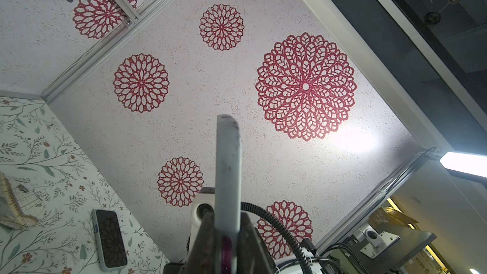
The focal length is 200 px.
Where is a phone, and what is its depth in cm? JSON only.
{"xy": [113, 261], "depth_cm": 46.6}
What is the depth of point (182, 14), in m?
0.73
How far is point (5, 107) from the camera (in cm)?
50.9
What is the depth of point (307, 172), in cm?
73.7
